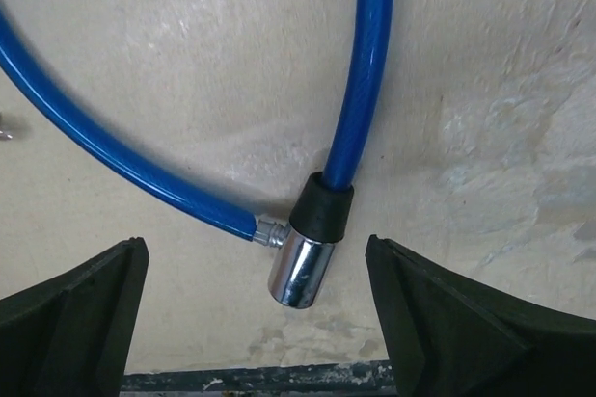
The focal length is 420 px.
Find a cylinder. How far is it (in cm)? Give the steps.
Pixel: (302, 267)
Edges: (274, 260), (322, 279)
Size in the image = √((322 − 274)² + (279 − 260)²) = 52 px
Actual size ≈ 2.2 cm
Distance from the camera = focal length × actual size ÷ size in the image = 420 × 2.2 ÷ 52 = 17.8 cm
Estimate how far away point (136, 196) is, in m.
0.211
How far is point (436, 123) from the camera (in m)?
0.163
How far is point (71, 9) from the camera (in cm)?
17.5
